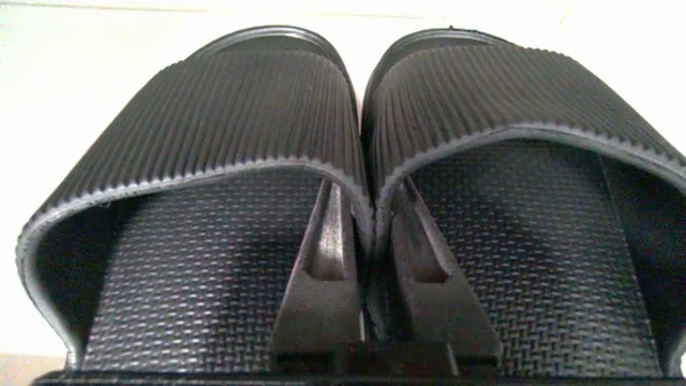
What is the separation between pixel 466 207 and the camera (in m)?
0.137

